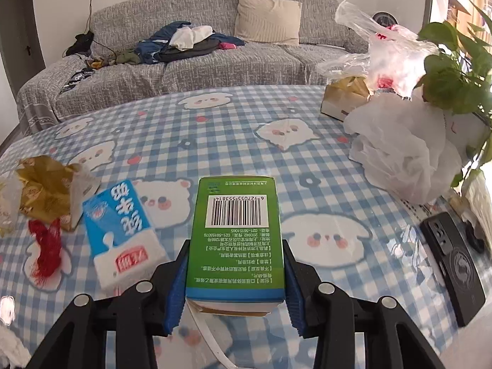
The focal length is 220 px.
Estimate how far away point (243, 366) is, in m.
0.14
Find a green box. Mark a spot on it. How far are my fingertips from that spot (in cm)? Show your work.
Where the fingertips would meet: at (239, 252), depth ≈ 12.9 cm
Green box: at (236, 234), depth ≈ 10.9 cm
Forward = object depth − fingertip depth = 10.9 − 12.9 = -2.0 cm
Right of the fingertips ≈ -0.2 cm
Down from the fingertips ≈ -1.5 cm
Total distance = √(forward² + right² + down²) = √((-2.0)² + (-0.2)² + (-1.5)²) = 2.5 cm
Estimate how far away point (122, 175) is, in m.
0.28
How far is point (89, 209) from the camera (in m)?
0.19
